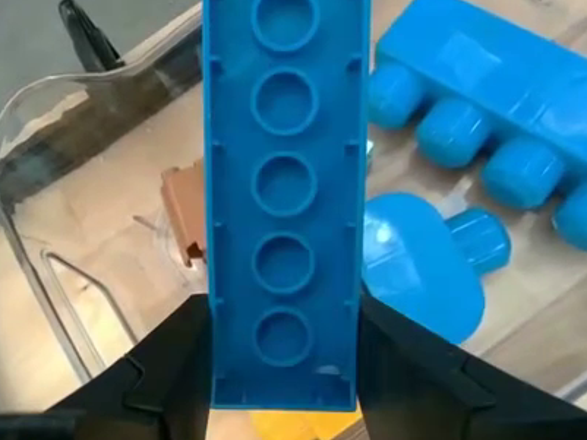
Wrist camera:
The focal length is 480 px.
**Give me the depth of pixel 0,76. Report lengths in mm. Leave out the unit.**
1410

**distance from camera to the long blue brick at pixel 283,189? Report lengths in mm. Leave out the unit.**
96

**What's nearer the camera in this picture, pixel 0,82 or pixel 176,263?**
pixel 176,263

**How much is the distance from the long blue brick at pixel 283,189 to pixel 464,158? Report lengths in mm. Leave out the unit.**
133

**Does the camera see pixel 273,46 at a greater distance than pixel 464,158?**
no

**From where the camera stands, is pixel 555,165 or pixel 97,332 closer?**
pixel 555,165

